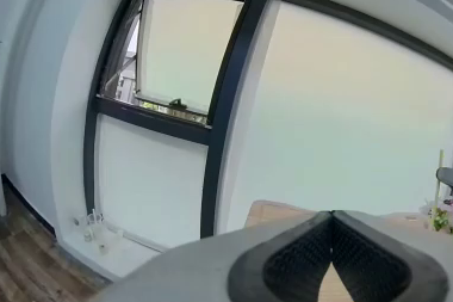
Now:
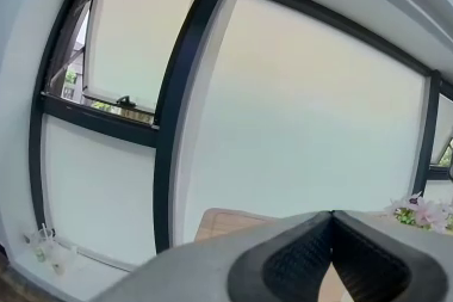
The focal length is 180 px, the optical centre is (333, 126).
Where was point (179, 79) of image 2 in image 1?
[231, 84]
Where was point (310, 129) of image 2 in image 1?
[350, 131]
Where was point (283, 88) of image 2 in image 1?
[325, 92]
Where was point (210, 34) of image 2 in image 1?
[256, 42]
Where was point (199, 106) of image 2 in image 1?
[248, 109]
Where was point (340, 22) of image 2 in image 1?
[378, 26]
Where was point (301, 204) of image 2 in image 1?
[338, 202]
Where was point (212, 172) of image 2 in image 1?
[259, 168]
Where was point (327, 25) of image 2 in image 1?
[365, 30]
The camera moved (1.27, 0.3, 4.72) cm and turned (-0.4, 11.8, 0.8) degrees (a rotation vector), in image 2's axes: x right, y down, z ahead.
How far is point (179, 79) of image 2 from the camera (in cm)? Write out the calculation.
Same point in image 1: (231, 84)
Lens distortion: too large to triangulate
Depth ≈ 60.7 cm
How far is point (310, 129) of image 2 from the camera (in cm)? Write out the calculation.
Same point in image 1: (350, 131)
Lens distortion: small
Corrected for the turn = (350, 131) rotated by (0.4, -11.8, -0.8) degrees = (313, 130)
Disparity in x = 313 - 310 = 3 px, too small to triangulate
Depth ≈ 100.6 cm
